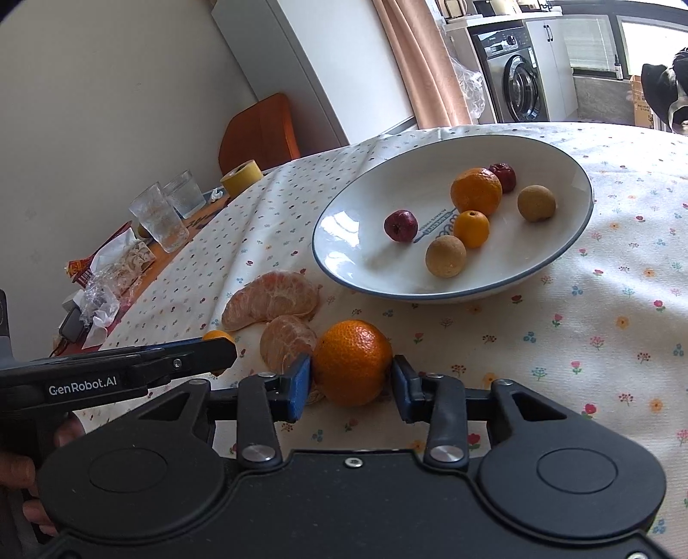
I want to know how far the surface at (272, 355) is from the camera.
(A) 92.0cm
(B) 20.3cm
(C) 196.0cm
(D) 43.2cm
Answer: B
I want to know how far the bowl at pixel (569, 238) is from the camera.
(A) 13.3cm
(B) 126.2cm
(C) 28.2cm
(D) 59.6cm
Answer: A
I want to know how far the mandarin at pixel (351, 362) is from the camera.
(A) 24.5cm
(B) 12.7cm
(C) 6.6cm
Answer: B
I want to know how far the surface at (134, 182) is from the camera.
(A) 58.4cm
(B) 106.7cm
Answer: B
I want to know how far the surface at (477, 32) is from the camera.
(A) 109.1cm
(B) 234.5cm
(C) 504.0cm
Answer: A
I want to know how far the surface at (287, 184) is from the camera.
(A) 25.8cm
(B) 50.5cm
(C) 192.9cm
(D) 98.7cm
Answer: B
